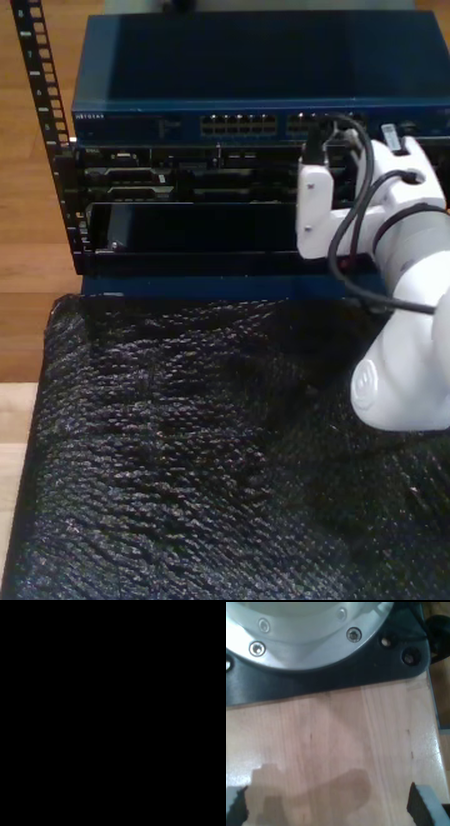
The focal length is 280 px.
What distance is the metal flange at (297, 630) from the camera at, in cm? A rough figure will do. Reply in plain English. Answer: Maybe 11 cm.
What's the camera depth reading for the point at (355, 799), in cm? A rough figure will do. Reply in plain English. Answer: 17 cm or so.
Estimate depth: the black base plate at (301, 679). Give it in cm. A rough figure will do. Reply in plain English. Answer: Maybe 15 cm.
